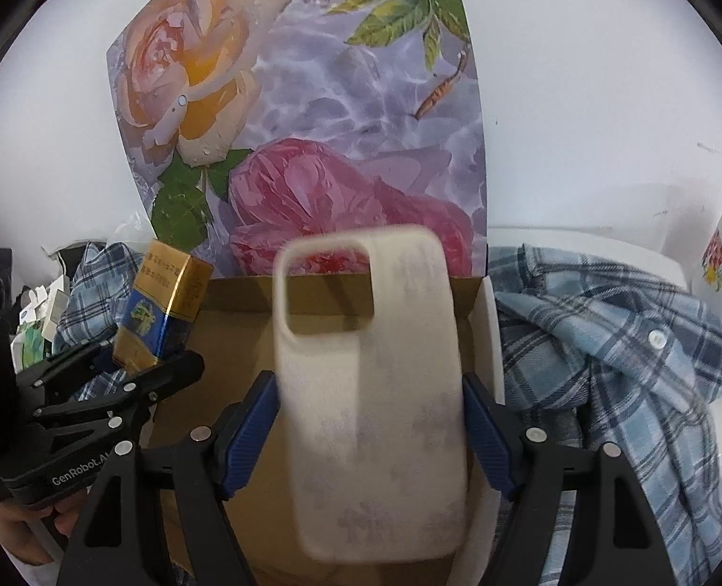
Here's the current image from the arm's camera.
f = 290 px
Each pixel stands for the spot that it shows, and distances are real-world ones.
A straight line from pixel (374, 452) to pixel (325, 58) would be 177 millimeters long.
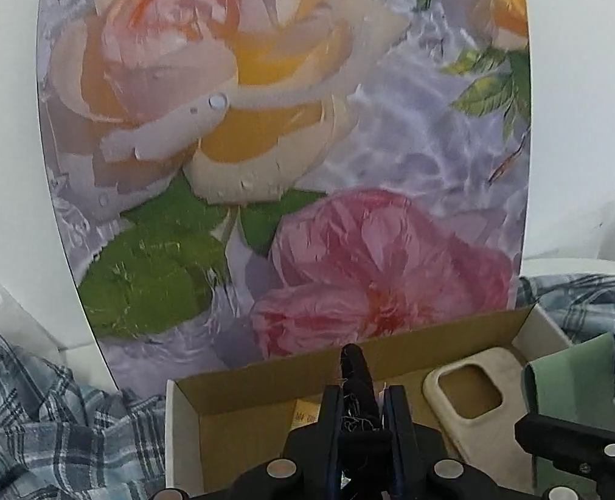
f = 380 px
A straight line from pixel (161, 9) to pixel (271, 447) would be 244 millimeters long.
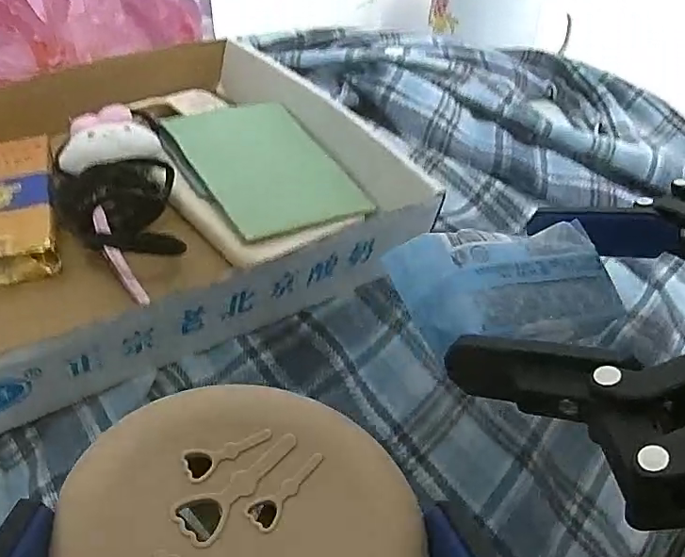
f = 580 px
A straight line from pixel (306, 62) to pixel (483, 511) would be 275 millimeters long.
